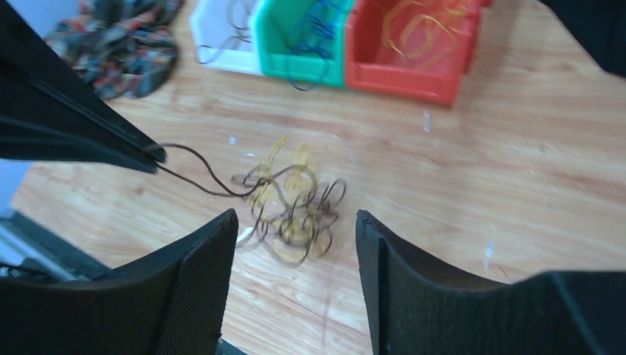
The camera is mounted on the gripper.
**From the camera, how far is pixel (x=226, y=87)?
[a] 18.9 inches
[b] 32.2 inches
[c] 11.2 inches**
[a]

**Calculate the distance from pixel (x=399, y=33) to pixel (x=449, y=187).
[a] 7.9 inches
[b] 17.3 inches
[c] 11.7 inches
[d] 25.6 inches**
[a]

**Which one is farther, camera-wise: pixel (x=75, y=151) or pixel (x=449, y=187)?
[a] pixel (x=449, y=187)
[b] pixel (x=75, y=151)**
[a]

